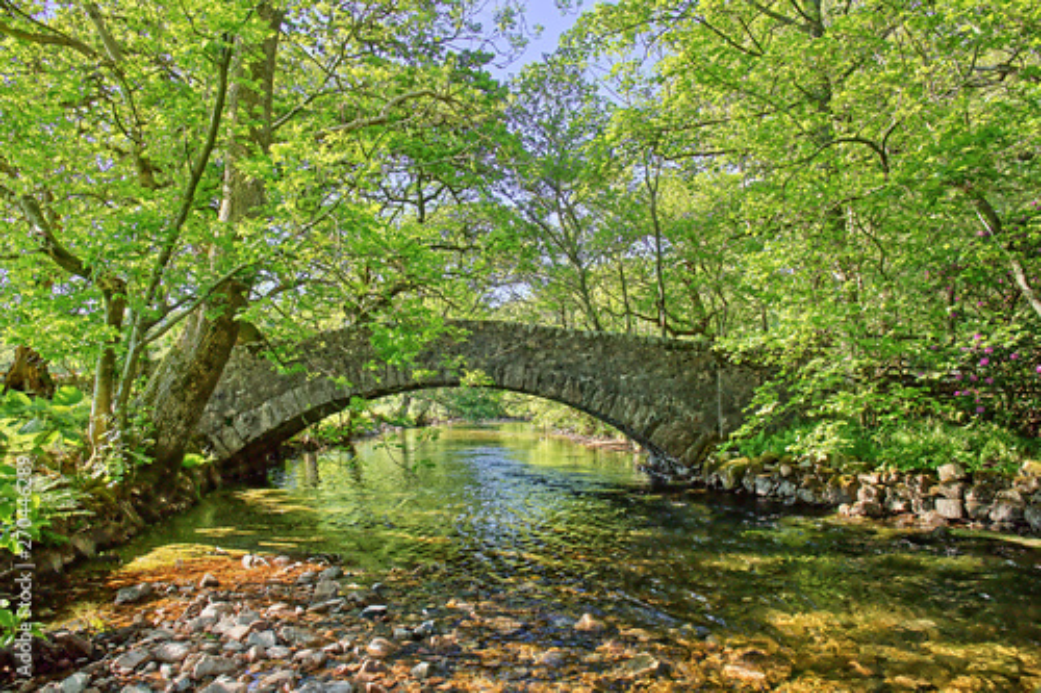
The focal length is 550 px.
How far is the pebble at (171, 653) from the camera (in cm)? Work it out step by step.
Opposite edges: (152, 650), (190, 650)
Actual span: about 21.5 cm
Apparent span = 190 - 152 = 38 px
Depth = focal length * actual span / apparent span = 550 * 21.5 / 38 = 311.2 cm
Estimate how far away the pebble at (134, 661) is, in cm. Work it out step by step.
Opposite edges: (116, 668), (147, 649)
Actual span: about 19.7 cm
Apparent span = sqrt((147 - 116)^2 + (668 - 649)^2) = 36 px
Depth = focal length * actual span / apparent span = 550 * 19.7 / 36 = 301.0 cm
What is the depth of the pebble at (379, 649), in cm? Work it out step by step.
Opposite edges: (365, 648), (398, 648)
Actual span: about 19.8 cm
Apparent span = 398 - 365 = 33 px
Depth = focal length * actual span / apparent span = 550 * 19.8 / 33 = 330.0 cm
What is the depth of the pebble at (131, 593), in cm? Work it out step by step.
Opposite edges: (114, 599), (153, 589)
Actual span: about 29.9 cm
Apparent span = sqrt((153 - 114)^2 + (599 - 589)^2) = 40 px
Depth = focal length * actual span / apparent span = 550 * 29.9 / 40 = 411.1 cm
